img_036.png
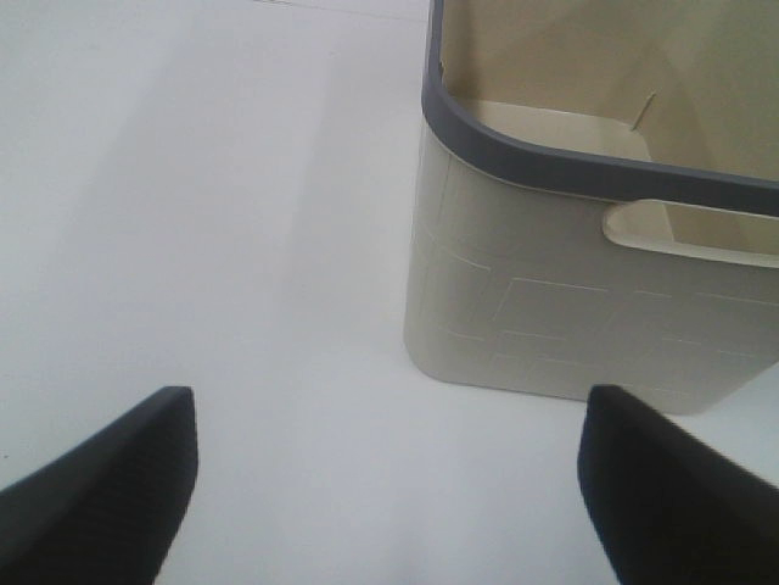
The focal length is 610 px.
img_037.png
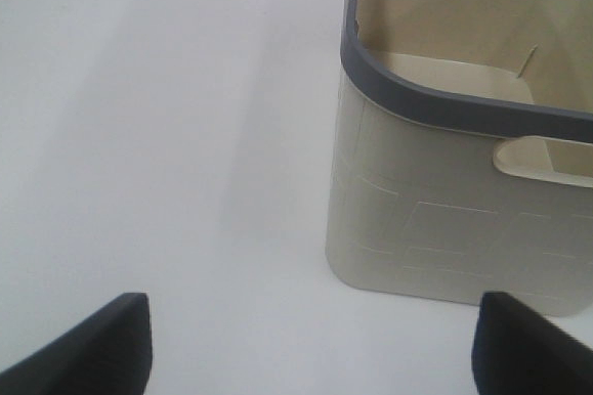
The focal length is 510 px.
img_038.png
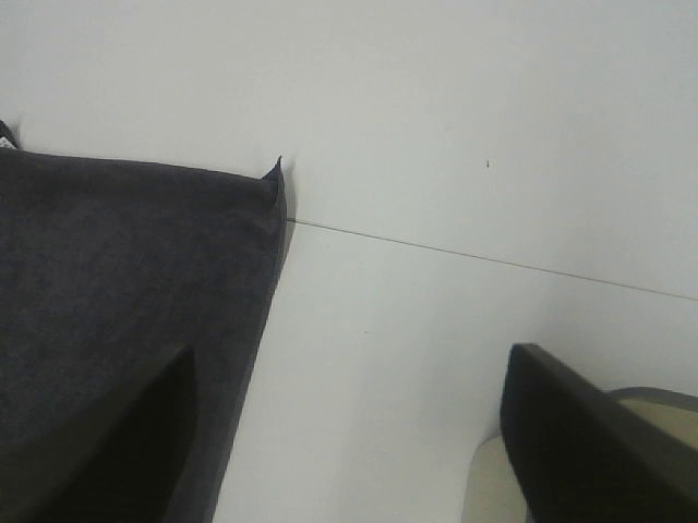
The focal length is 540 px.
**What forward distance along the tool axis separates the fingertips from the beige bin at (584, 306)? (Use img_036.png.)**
17.4 centimetres forward.

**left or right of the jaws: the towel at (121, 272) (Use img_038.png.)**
It's left for the towel at (121, 272).

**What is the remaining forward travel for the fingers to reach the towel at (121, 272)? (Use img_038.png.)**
The towel at (121, 272) is 32.1 centimetres ahead.

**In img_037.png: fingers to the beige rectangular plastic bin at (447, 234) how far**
It measures 21.1 centimetres.

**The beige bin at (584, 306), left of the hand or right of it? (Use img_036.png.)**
Pretty sure it's right.

